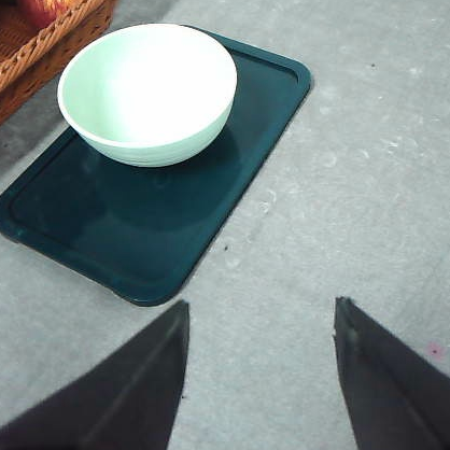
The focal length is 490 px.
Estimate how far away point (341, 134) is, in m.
0.423
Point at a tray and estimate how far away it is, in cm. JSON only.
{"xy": [132, 227], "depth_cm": 36.7}
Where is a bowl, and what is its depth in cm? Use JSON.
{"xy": [146, 93], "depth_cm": 42.1}
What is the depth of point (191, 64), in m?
0.411
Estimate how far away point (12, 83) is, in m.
0.407
